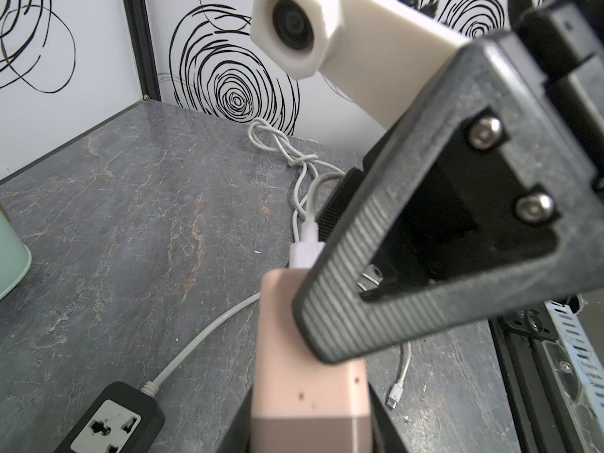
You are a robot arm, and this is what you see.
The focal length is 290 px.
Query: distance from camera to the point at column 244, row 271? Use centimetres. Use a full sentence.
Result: Looking through the camera, the point at column 244, row 271 is about 38.3 cm away.
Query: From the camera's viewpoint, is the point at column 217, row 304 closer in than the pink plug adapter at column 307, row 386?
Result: No.
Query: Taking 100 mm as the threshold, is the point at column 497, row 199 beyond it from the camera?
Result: No.
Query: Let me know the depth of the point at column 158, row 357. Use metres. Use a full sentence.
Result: From the lens, the point at column 158, row 357 is about 0.296 m away.
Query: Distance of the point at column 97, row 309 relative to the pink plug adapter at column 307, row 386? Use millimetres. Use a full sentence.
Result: The segment joining the pink plug adapter at column 307, row 386 and the point at column 97, row 309 has a length of 343 mm.
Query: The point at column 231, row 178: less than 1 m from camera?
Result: Yes.
